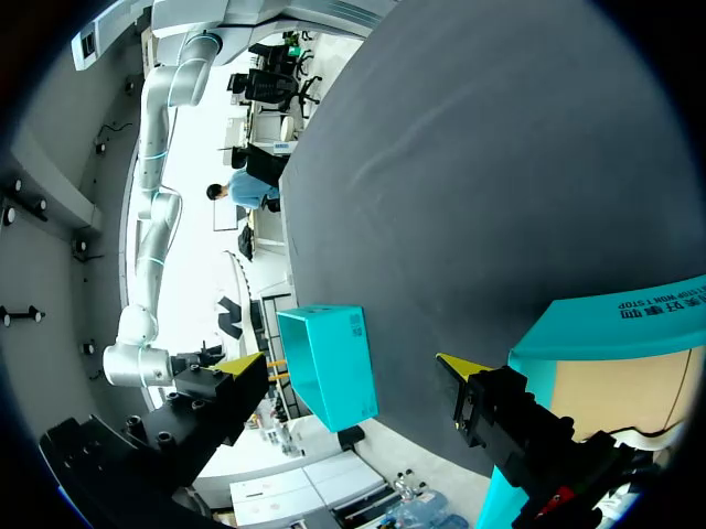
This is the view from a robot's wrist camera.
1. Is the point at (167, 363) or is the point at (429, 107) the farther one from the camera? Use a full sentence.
Of the two, the point at (167, 363) and the point at (429, 107), the farther is the point at (167, 363).
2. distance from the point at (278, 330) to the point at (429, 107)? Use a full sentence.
As the crow flies, the point at (278, 330) to the point at (429, 107) is 3.218m.
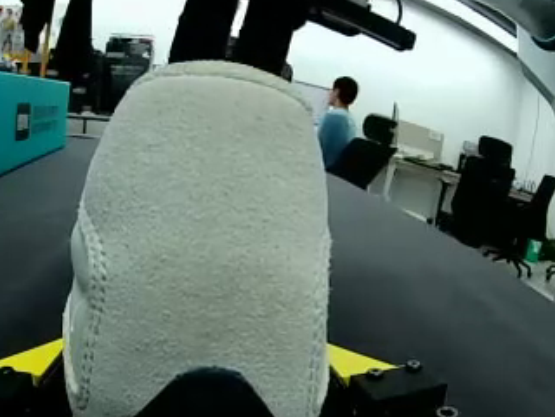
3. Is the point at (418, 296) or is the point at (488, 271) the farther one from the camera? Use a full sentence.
Of the two, the point at (418, 296) and the point at (488, 271), the farther is the point at (488, 271).
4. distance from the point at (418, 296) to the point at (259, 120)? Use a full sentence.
As the crow flies, the point at (418, 296) to the point at (259, 120) is 0.265m.
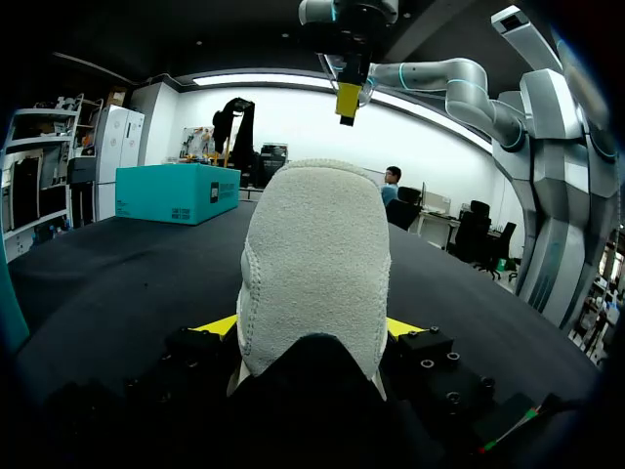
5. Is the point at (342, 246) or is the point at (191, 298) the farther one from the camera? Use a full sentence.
Of the two, the point at (342, 246) and the point at (191, 298), the farther is the point at (191, 298).
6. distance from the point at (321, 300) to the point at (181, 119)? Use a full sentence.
As the crow flies, the point at (321, 300) to the point at (181, 119) is 4.106m.
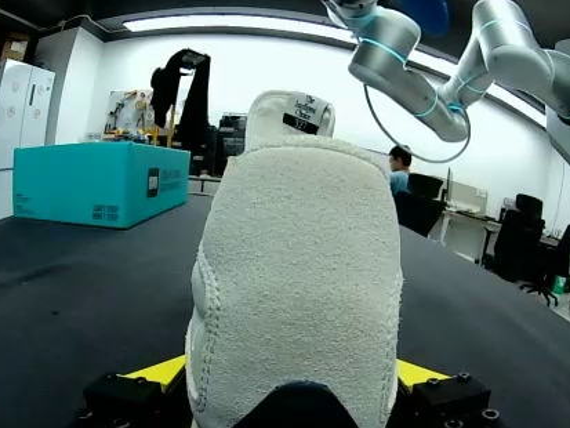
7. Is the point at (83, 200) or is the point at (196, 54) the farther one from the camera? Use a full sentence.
Of the two, the point at (83, 200) and the point at (196, 54), the farther is the point at (196, 54).
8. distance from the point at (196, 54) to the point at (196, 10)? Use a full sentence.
As the crow flies, the point at (196, 54) to the point at (196, 10) is 0.984m.
